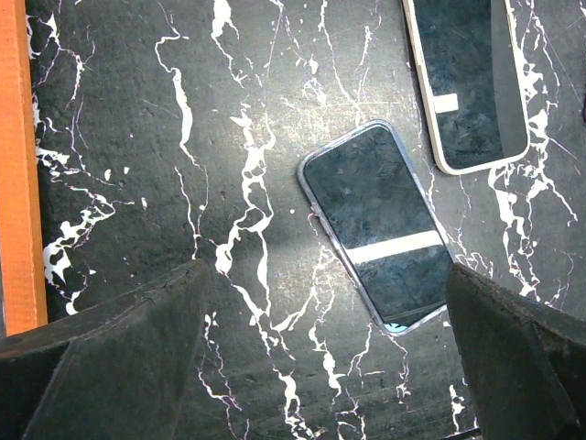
Input: fingertips to the white-rimmed phone at pixel <467, 64> under 20 in? Write 1 for yes and 0 for no.
Output: 1
